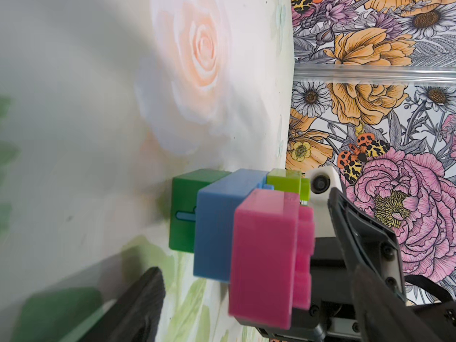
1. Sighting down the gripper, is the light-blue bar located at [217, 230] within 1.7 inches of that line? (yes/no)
Yes
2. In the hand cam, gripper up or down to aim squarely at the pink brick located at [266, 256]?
Up
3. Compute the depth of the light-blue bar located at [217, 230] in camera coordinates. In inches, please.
3.4 inches
